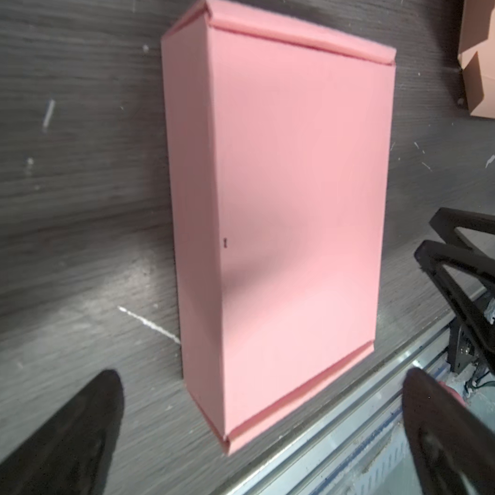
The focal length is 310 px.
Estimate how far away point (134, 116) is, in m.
0.125
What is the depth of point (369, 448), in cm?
28.6
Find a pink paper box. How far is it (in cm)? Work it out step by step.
Pixel: (280, 89)
Edges: (278, 15), (278, 419)
Apparent size = 419 - 15 = 404 px
Actual size ≈ 15.3 cm
Distance from the camera = focal length * actual size / apparent size = 310 * 15.3 / 404 = 11.7 cm
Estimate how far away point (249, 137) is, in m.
0.110
